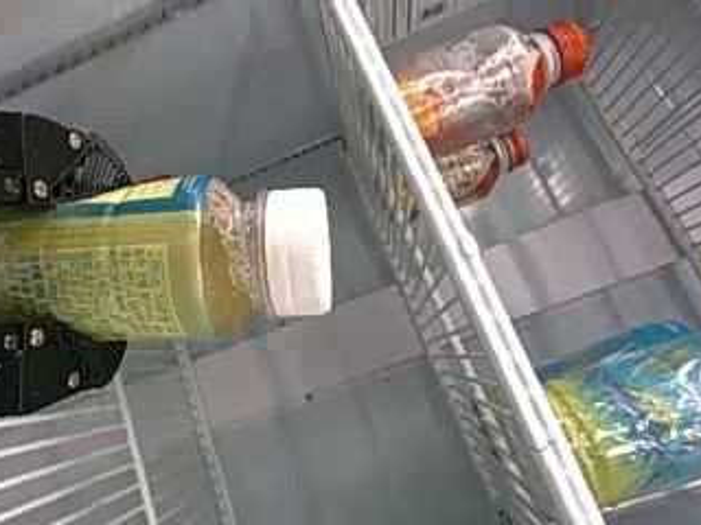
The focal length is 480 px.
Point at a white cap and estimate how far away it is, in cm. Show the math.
Location: (296, 246)
Endpoints: (293, 189), (301, 313)
Apparent size = sqrt((301 - 293)**2 + (313 - 189)**2) = 124 px
True size ~ 3.9 cm
Depth = focal length * true size / apparent size = 480 * 3.9 / 124 = 15.1 cm
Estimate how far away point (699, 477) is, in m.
0.229
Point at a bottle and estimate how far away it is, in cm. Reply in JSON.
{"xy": [154, 261], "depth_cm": 13.8}
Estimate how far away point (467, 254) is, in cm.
21.5
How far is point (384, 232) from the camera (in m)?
0.549
